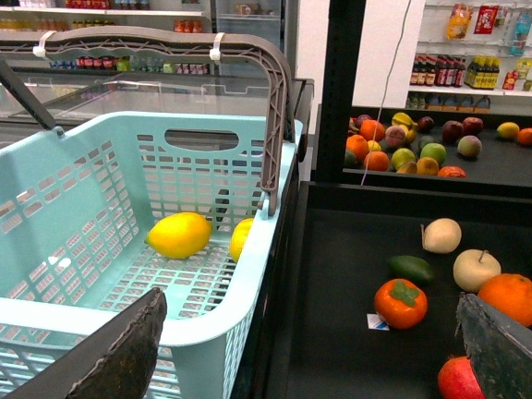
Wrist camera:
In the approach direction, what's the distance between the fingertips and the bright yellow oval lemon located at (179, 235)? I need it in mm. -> Roughly 346 millimetres ahead of the tips.
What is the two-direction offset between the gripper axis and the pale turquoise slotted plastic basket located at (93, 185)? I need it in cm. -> It's 24.3 centimetres to the left and 11.9 centimetres down in the gripper's frame.
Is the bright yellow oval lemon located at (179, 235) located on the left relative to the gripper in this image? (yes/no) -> Yes
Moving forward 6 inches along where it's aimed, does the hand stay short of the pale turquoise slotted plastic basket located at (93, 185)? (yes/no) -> Yes
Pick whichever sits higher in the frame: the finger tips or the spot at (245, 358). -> The finger tips are higher in the frame.
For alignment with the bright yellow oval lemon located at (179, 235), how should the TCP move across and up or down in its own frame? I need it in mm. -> To center the bright yellow oval lemon located at (179, 235) on the tool axis, the gripper moves 141 millimetres to the left and 189 millimetres down.
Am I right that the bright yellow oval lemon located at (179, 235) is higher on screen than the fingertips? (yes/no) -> Yes.
